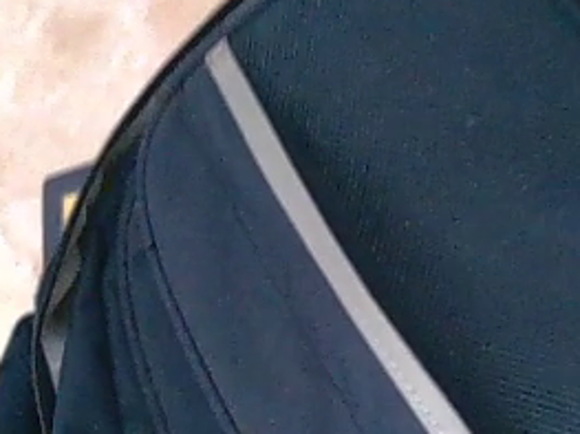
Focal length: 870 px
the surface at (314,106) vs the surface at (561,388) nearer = The surface at (561,388).
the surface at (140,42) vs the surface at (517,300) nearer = The surface at (517,300).
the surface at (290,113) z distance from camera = 29.8 cm.
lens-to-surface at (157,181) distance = 30.2 cm.
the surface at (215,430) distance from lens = 27.8 cm.
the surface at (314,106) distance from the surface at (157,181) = 5.9 cm.
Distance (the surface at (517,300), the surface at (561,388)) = 2.7 cm.
